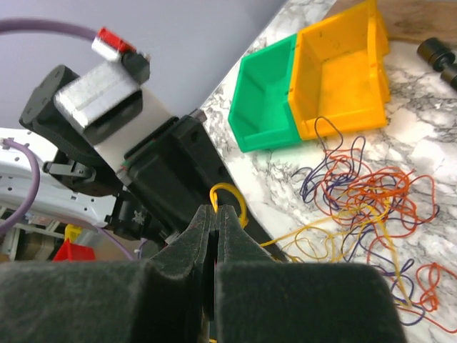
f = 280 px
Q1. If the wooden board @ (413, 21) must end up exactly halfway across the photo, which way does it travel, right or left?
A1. left

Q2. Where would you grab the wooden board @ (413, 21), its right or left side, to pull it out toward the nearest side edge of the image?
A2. right

